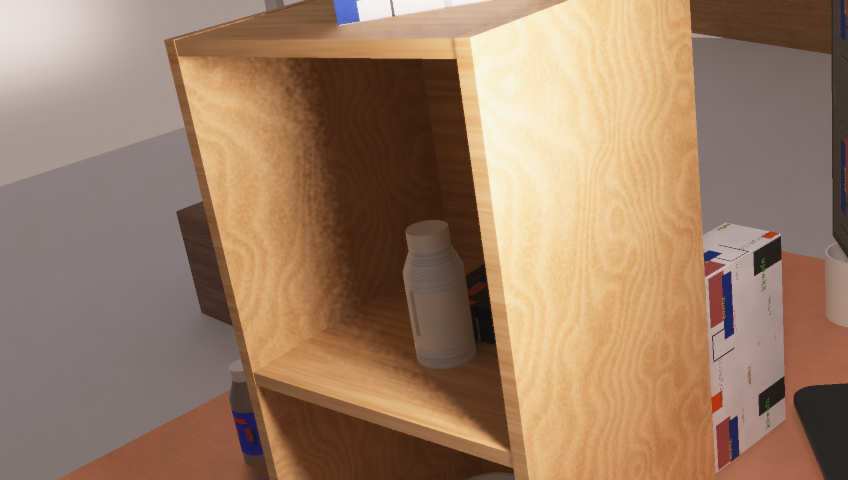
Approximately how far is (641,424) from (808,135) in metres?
3.639

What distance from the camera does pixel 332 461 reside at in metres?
0.834

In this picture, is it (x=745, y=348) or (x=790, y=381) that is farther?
(x=790, y=381)

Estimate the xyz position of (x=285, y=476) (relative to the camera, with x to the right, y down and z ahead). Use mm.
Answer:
(-109, 186, 795)

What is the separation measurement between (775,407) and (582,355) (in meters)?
0.486

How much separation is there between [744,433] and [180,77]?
0.654 meters

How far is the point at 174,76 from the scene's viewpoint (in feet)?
2.234

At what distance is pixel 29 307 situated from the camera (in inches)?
139.70

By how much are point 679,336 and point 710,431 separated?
0.112 m

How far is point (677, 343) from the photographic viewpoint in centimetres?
73.7

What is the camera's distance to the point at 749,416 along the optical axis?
100.3 cm

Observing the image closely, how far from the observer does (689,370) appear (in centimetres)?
75.8

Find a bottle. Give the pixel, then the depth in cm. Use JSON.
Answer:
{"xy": [437, 297], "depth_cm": 69.6}

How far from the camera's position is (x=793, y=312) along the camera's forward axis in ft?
4.153

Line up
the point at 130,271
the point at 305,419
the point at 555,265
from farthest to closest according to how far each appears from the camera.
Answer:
the point at 130,271
the point at 305,419
the point at 555,265

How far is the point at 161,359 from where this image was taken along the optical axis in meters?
2.990

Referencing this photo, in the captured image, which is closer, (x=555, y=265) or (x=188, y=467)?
(x=555, y=265)

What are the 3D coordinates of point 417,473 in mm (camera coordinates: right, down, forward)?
(-6, 213, 923)
